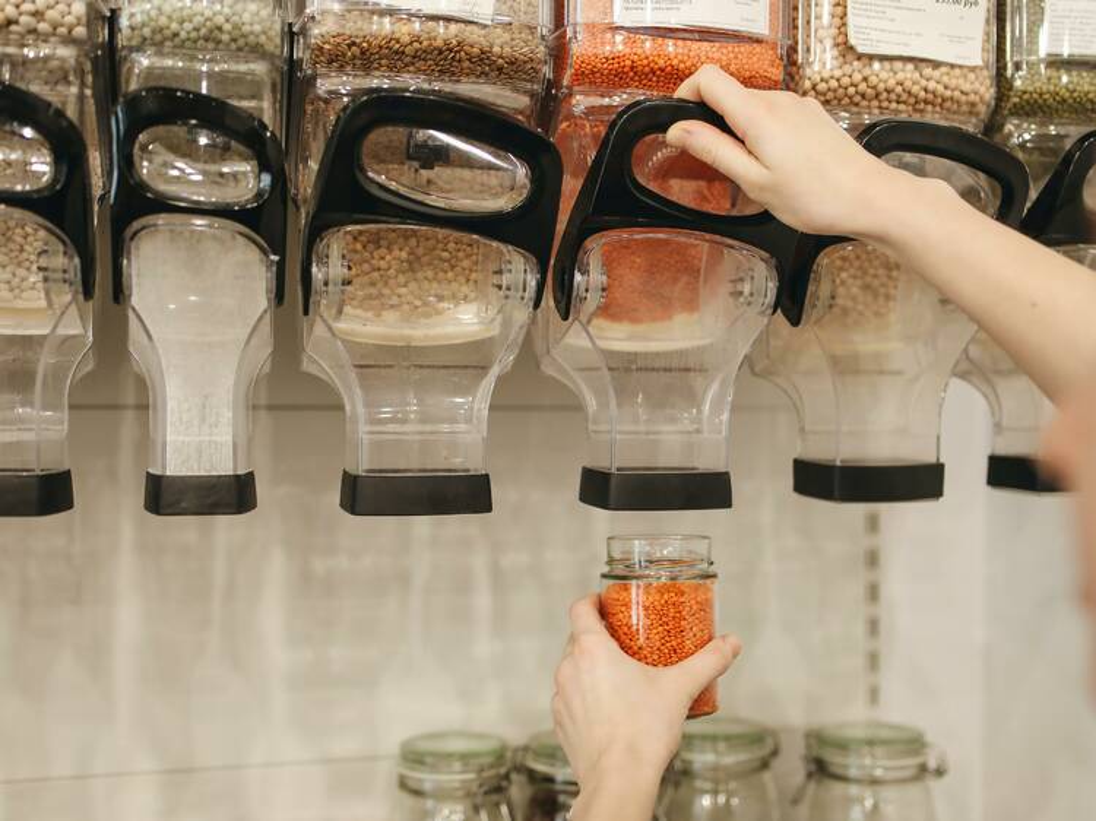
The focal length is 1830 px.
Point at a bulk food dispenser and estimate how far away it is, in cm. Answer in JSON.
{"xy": [424, 288], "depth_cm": 116.9}
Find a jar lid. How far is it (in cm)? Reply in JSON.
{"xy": [873, 751], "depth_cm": 145.1}
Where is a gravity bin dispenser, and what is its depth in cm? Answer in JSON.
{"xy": [196, 284], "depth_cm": 114.0}
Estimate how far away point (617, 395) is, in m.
1.222
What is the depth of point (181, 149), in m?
1.111
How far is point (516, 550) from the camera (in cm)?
148.3
